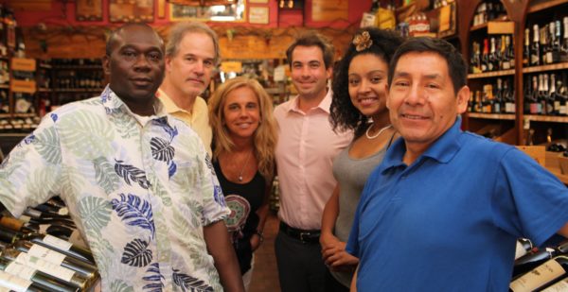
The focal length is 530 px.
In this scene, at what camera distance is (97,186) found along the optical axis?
1500 mm

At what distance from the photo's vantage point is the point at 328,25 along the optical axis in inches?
390

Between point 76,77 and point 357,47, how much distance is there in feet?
27.0

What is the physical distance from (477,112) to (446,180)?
478 cm

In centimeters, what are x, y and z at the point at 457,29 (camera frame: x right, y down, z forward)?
(191, -128, 582)

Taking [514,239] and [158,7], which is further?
[158,7]

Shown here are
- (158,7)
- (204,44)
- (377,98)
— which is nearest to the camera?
(377,98)

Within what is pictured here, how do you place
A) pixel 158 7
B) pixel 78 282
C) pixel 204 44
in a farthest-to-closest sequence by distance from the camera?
pixel 158 7 > pixel 204 44 > pixel 78 282

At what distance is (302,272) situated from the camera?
2.53m

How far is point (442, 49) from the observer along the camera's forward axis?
138 centimetres

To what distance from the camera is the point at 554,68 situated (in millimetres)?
4242

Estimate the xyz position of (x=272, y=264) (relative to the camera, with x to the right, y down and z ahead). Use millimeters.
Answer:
(-119, 1193, 5328)

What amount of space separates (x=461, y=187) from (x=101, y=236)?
3.22 ft

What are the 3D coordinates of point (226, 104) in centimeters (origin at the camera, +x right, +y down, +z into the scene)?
(-29, -21, 263)

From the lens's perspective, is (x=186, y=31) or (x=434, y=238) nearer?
(x=434, y=238)

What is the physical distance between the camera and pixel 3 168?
4.63 feet

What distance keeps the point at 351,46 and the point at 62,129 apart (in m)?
1.26

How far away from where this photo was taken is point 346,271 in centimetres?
210

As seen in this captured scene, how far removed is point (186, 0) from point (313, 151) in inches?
131

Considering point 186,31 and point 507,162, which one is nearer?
point 507,162

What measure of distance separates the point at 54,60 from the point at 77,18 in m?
0.88

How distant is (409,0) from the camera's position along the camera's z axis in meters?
7.57

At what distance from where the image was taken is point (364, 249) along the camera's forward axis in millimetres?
1531
